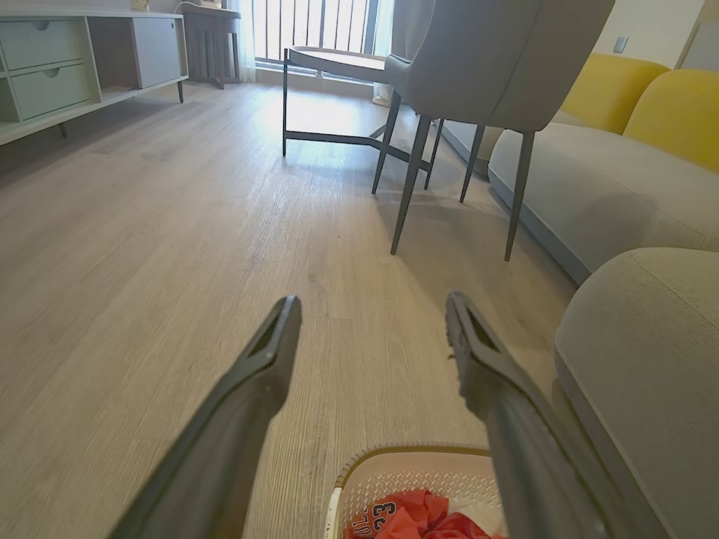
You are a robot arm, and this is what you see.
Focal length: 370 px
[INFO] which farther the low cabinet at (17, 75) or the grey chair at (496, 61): the low cabinet
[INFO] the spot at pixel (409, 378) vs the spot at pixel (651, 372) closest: the spot at pixel (651, 372)
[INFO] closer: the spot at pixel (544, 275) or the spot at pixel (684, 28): the spot at pixel (544, 275)
